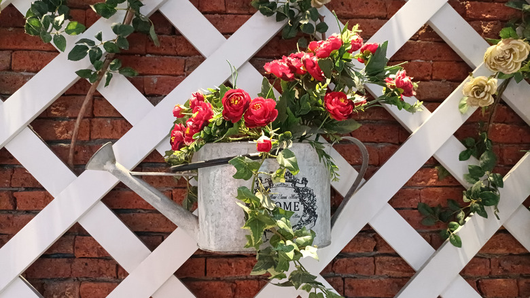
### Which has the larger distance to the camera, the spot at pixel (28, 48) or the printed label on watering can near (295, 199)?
The spot at pixel (28, 48).

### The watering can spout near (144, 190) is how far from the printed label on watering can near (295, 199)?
Roughly 241 millimeters.

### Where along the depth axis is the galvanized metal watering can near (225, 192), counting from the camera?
Roughly 1111 millimeters.

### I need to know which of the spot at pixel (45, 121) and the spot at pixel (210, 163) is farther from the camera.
The spot at pixel (45, 121).

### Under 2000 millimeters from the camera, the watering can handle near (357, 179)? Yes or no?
Yes.

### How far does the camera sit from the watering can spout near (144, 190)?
Roughly 1152 millimeters.

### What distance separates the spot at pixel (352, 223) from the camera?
Roughly 1304 millimeters.

